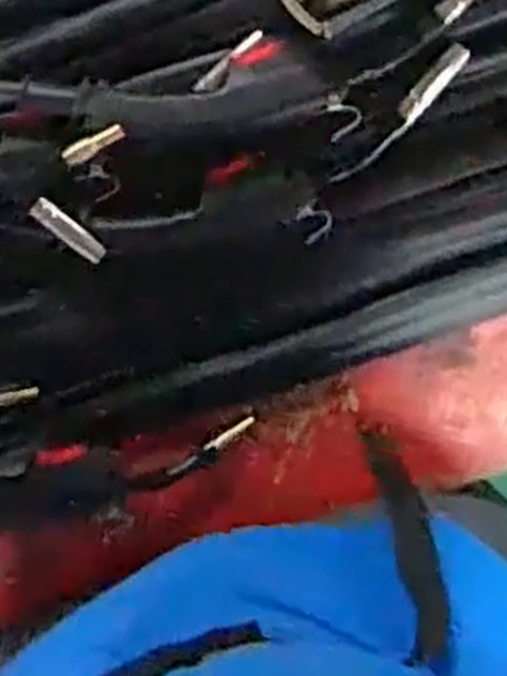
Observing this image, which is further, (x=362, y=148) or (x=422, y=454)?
(x=422, y=454)

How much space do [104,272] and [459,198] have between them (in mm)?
242

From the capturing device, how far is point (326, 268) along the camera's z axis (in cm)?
68.6

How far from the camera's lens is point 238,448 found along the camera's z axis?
2.448 feet

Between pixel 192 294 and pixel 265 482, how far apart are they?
0.481ft

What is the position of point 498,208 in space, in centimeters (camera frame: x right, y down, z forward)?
(15.8, -8.5, 67.2)

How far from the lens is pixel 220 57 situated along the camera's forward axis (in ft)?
2.014

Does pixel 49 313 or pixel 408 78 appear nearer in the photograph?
pixel 408 78

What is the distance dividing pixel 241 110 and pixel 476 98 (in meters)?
0.150

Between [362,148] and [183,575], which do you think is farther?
[183,575]

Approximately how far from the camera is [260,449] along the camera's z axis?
748 mm

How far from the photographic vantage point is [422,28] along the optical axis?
0.599 m

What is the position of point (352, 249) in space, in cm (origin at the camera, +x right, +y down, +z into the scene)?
(6.5, -6.0, 68.3)

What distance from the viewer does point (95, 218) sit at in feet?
2.097

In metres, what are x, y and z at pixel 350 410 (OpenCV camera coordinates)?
(0.067, 0.048, 0.741)

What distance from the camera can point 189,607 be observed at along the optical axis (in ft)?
2.098

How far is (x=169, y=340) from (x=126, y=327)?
31 mm

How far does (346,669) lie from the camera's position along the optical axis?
0.504m

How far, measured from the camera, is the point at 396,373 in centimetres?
73.9

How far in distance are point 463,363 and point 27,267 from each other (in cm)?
31.0

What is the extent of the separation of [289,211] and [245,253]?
0.051 meters
